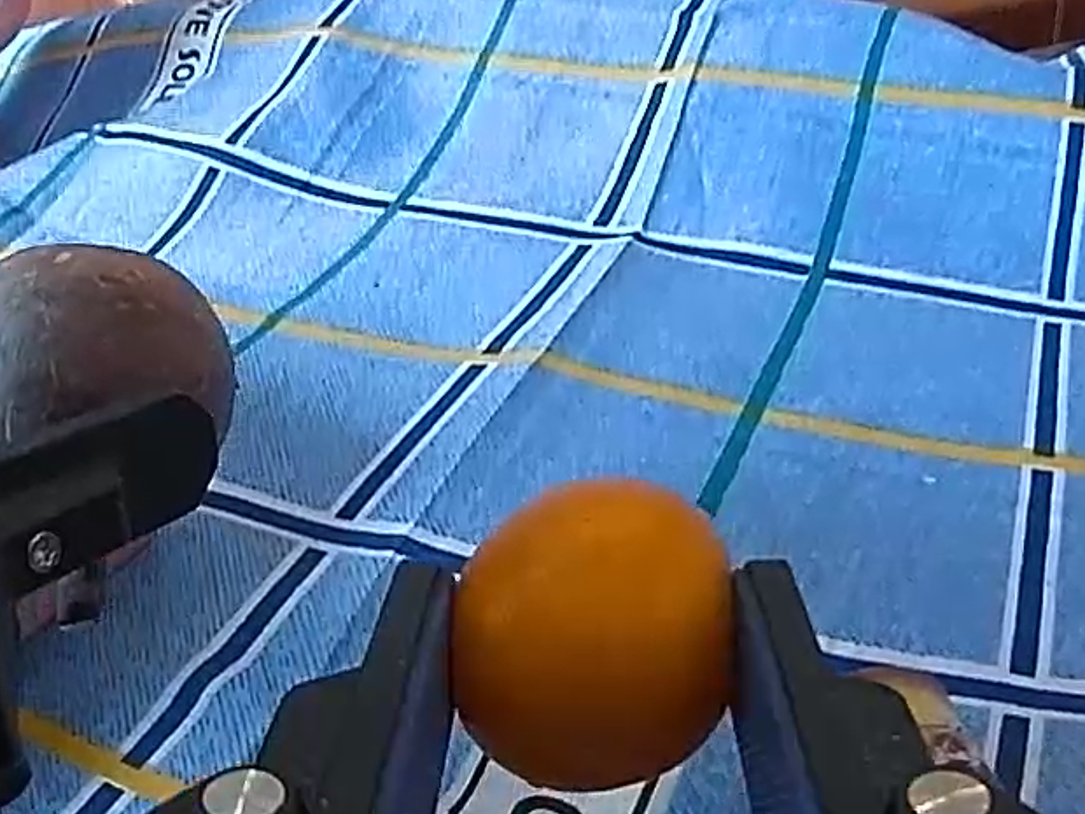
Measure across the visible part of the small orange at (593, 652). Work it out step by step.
True size ≈ 3.5 cm
Edge pixels: (593, 480), (593, 790)
Size in the image = 790 − 480 = 310 px
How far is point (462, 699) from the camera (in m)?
0.111
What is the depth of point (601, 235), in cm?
36.3
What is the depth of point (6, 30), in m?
0.508
